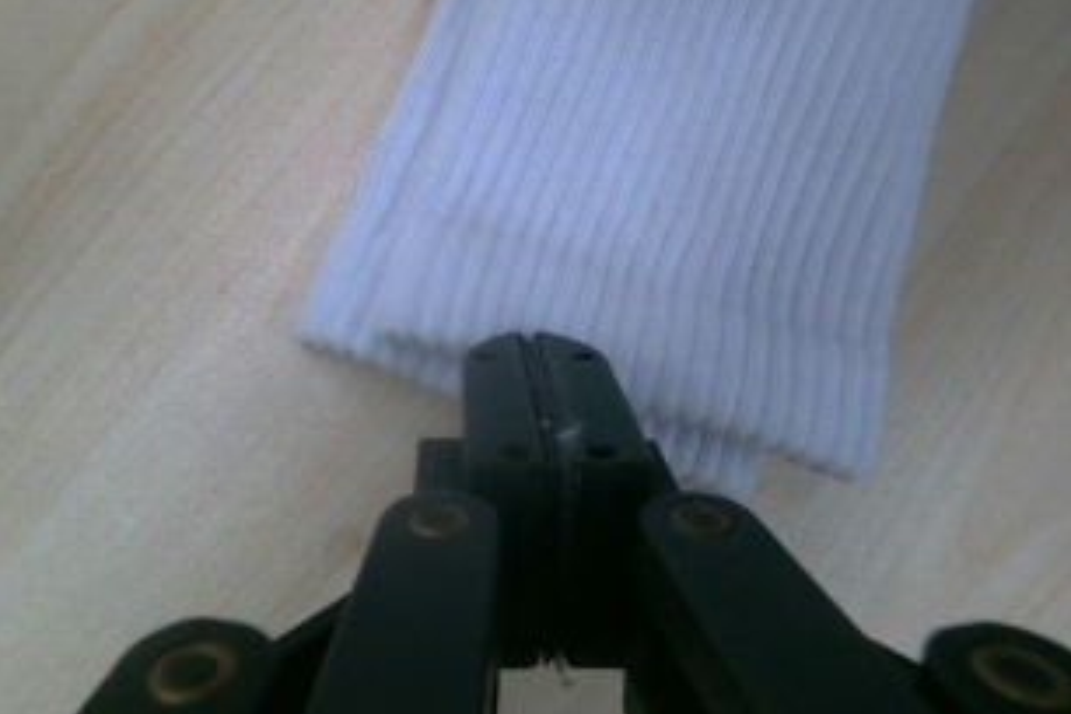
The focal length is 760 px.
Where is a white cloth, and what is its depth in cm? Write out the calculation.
Position in the image: (642, 180)
Edges: (397, 99), (911, 224)
Span in pixels = √((911 - 397)² + (224 - 99)²) = 529 px
Real span ≈ 7.9 cm
Distance = focal length · real span / span in pixels = 760 · 7.9 / 529 = 11.3 cm
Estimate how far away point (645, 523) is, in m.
0.06
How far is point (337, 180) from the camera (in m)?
0.12
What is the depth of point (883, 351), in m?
0.11
